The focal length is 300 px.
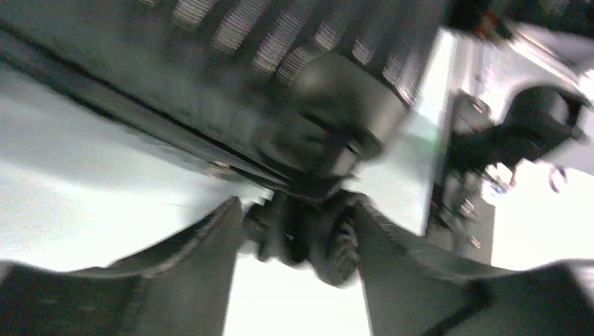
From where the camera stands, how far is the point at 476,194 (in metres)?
0.450

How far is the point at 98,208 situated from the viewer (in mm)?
297

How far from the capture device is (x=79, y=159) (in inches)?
11.75

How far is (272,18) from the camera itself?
15.3 centimetres

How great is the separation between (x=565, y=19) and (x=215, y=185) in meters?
0.368

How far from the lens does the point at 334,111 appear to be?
0.162 metres

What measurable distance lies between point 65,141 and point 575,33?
1.596ft

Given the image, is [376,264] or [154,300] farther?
[376,264]

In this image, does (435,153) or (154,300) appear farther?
(435,153)

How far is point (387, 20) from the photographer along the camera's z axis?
17.8cm

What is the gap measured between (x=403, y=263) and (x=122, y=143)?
0.311 meters

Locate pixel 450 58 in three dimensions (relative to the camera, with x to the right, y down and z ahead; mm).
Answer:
(261, -185, 507)

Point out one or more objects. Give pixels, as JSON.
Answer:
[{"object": "wheel", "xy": [335, 245]}]

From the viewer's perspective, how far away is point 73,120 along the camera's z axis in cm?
30.1

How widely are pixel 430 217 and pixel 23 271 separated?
1.458 ft

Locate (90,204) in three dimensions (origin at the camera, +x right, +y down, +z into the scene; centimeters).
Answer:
(-20.8, 3.8, 29.5)

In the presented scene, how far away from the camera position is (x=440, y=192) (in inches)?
17.07
